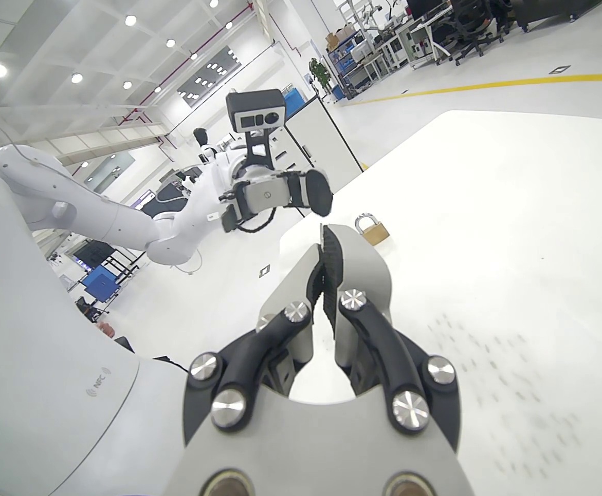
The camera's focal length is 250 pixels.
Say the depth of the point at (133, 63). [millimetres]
4698 millimetres
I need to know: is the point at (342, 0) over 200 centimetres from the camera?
Yes
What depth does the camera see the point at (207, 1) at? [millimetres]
4500 millimetres
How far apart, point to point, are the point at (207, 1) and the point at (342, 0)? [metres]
3.095 metres
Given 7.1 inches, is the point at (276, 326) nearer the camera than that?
Yes
